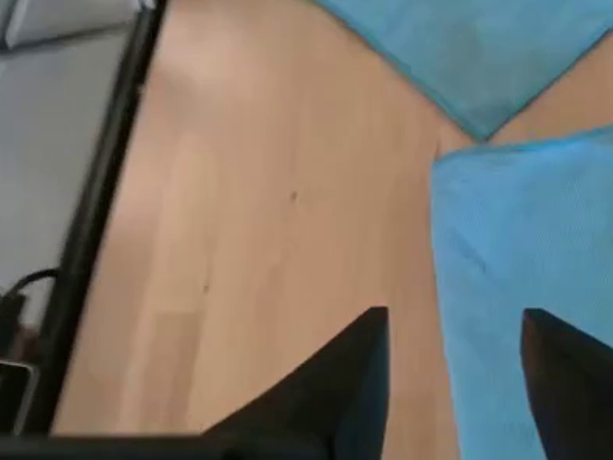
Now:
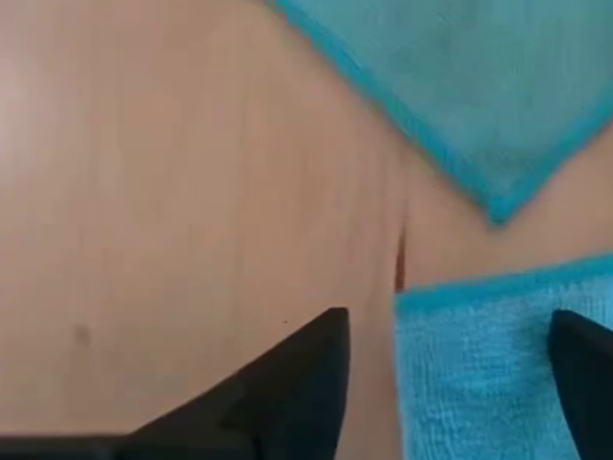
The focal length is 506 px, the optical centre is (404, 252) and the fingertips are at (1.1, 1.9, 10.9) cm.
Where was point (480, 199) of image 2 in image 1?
[473, 135]
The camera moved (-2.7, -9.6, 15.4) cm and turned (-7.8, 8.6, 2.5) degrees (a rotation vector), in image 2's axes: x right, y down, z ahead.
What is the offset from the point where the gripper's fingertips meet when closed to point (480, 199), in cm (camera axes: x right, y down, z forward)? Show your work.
Same point in image 1: (473, 135)
Lens distortion: small
Corrected for the turn = (473, 135) rotated by (7.8, -8.6, -2.5) degrees = (391, 59)
Disparity in y = 59 − 199 = -140 px
Pixels from centre = 59 − 252 = -193 px
Depth = (focal length × move down − pixels from centre × move ahead) / disparity = (506 × (-9.6) − (-193) × 15.4) / (-140) = (-4857.6 − (-2972.2)) / (-140) = -1885.4 / (-140) = 13.5 cm
Right of the camera = (x − centre x) × depth / focal length = (480 − 404) × 13.5 / 506 = 2.0 cm
Down from the camera = (y − centre y) × depth / focal length = (199 − 252) × 13.5 / 506 = -1.4 cm
From the fingertips = (right, down, depth) − fingertips = (2.0, -1.4, 13.5) − (1.1, 1.9, 10.9) = (0.9, -3.3, 2.6) cm
Is that point where the fingertips would close? no
